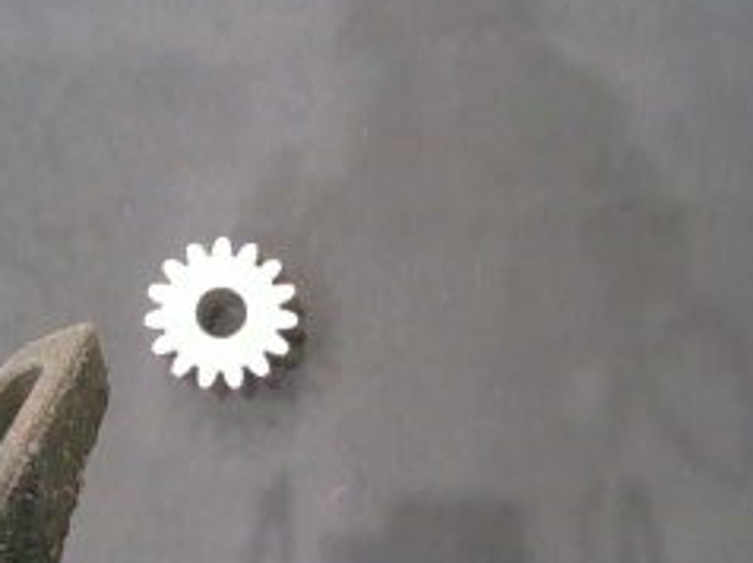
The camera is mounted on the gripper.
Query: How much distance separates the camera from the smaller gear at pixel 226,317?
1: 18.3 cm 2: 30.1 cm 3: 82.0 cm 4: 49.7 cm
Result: 2
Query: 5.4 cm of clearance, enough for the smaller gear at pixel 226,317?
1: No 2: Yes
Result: 2
